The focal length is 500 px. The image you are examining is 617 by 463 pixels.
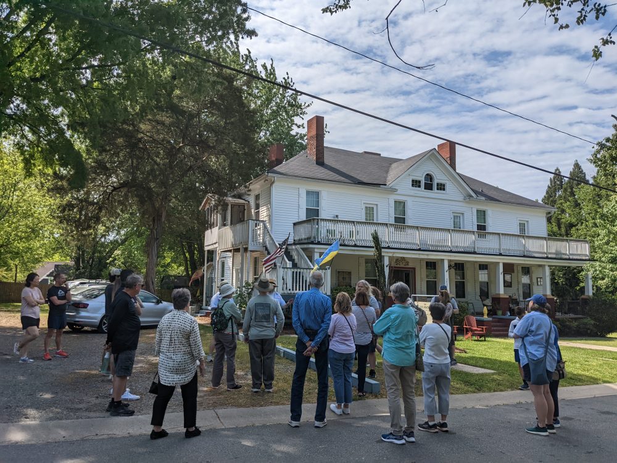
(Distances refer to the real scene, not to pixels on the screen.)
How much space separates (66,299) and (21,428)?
508 centimetres

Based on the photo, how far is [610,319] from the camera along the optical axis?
25422mm

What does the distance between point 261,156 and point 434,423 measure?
853 inches

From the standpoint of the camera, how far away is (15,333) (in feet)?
51.2

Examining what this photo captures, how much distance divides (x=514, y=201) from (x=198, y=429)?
95.9ft

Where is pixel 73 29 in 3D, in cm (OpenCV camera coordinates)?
(-665, -571, 1400)

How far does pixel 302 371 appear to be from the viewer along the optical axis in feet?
21.4

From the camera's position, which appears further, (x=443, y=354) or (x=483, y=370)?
(x=483, y=370)

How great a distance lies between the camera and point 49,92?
1453cm

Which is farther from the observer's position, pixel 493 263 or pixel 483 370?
pixel 493 263

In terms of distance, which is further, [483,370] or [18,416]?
[483,370]

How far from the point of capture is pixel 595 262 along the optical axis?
1184 inches

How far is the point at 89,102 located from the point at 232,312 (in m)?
11.6

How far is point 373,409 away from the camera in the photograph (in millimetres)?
7453

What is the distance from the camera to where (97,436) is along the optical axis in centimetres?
587

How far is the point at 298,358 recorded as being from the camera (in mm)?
6551

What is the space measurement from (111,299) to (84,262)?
154 ft

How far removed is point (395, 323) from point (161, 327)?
2849mm

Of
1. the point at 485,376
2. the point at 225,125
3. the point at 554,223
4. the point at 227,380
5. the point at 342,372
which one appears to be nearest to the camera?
the point at 342,372

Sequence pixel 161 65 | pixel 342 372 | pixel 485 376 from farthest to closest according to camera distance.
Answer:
1. pixel 161 65
2. pixel 485 376
3. pixel 342 372

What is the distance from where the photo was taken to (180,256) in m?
57.6

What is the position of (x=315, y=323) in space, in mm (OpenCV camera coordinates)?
(96, 1242, 6719)

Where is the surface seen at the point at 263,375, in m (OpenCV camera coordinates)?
(-0.75, 2.41, 8.30)
